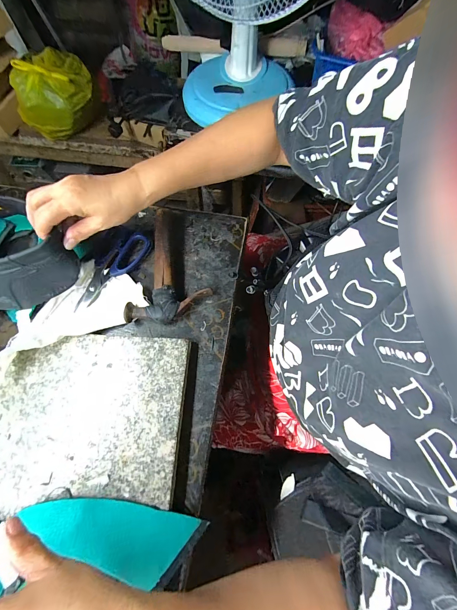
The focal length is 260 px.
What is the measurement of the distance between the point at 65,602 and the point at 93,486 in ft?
0.36

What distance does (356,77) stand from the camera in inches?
8.68

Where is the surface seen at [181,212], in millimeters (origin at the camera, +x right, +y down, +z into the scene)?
(-79, -160, 432)

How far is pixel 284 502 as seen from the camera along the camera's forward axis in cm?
43.6

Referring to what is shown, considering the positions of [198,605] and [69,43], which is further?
[69,43]

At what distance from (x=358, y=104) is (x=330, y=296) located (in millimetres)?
178

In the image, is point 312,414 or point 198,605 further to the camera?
point 312,414

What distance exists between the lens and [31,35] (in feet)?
5.37

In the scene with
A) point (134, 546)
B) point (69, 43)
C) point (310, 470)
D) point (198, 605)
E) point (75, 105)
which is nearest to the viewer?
point (198, 605)

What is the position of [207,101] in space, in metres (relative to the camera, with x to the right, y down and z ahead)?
(-0.050, -0.498, 0.601)

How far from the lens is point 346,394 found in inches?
9.92

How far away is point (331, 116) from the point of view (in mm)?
245

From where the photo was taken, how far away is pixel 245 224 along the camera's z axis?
421mm

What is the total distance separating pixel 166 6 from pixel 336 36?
143.4 centimetres

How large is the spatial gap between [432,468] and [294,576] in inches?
6.56

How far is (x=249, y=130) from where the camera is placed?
1.011 ft

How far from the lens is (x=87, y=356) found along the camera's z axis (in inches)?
13.42

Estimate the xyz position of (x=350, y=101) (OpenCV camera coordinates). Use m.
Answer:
(0.112, -0.187, 0.227)

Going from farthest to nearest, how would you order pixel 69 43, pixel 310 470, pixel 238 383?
pixel 69 43 → pixel 238 383 → pixel 310 470

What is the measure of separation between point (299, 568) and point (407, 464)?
0.16 metres

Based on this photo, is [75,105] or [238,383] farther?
[75,105]

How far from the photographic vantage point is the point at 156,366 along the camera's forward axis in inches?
13.16

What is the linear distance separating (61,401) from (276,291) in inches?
13.29
